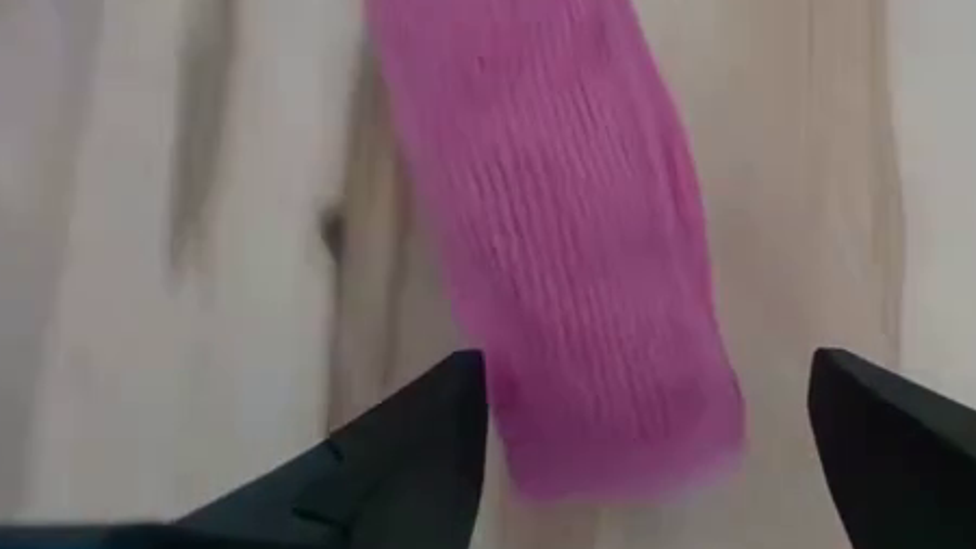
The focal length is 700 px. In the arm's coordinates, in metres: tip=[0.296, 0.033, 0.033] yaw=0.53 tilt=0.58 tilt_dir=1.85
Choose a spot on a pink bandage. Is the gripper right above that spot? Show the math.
Pink bandage: at (538, 124)
Where the gripper would land: (653, 389)
Gap right in the picture ≈ -0.020 m
Gap up in the picture ≈ 0.039 m
Picture right, in the arm's axes = (cos(yaw), sin(yaw)) = (cos(0.53), sin(0.53)) = (0.863, 0.506)
Picture up, in the arm's axes = (-sin(yaw), cos(yaw)) = (-0.506, 0.863)
Move = gap right × picture right + gap up × picture up = -0.020 × (0.863, 0.506) + 0.039 × (-0.506, 0.863) = (-0.037, 0.024) m
New position = tip + move = (0.296, 0.033) + (-0.037, 0.024) = (0.259, 0.057) m
Length of the move = √((-0.037)² + 0.024²) = 0.044 m
Lined up (within 0.02 m)? 0.044 ≥ 0.02, so no
